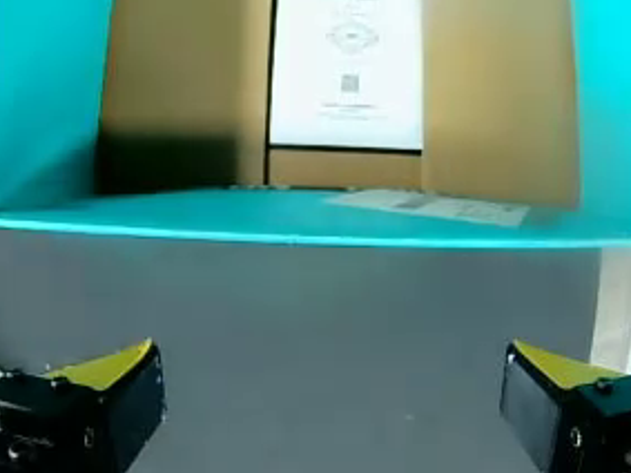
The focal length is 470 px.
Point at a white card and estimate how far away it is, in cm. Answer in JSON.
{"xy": [346, 50], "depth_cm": 34.6}
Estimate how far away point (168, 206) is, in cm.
25.6
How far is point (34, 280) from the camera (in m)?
0.350
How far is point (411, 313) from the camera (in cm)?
35.2
